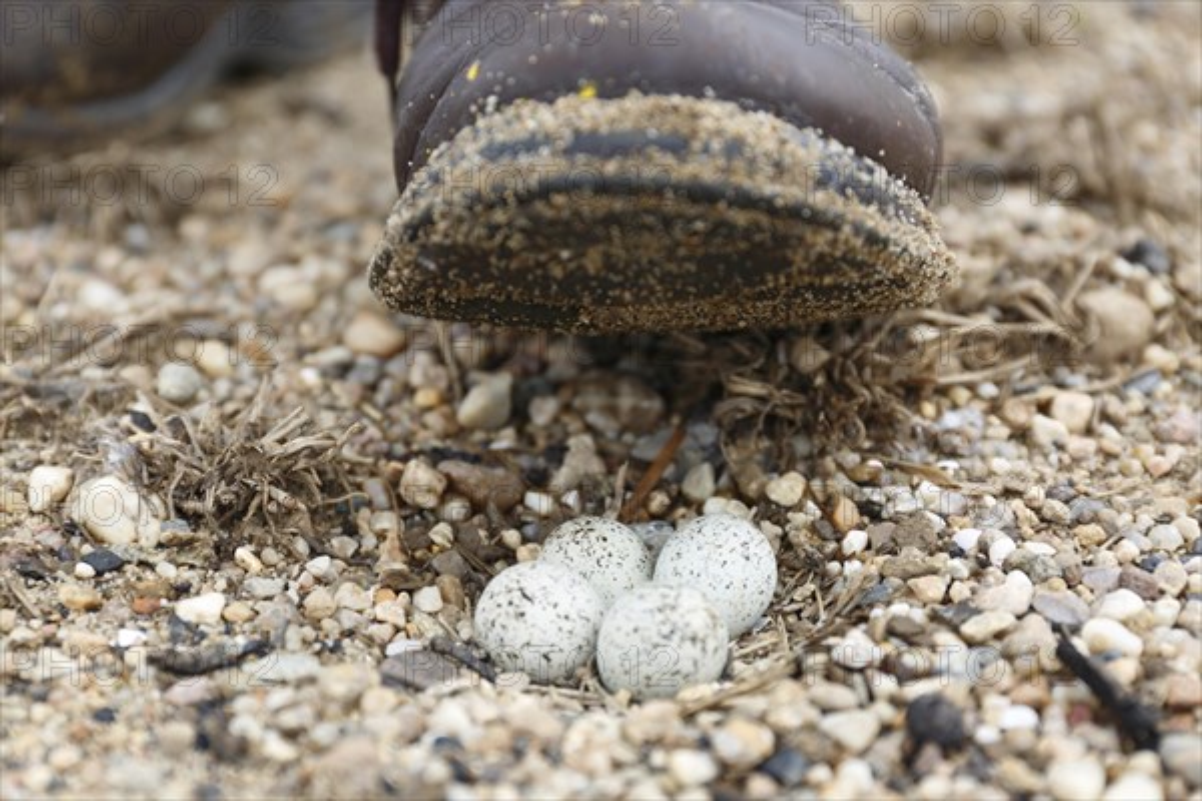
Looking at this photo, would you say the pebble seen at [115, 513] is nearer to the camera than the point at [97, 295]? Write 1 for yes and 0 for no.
1

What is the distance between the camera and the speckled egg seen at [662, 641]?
386 millimetres

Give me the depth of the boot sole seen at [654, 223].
375 millimetres

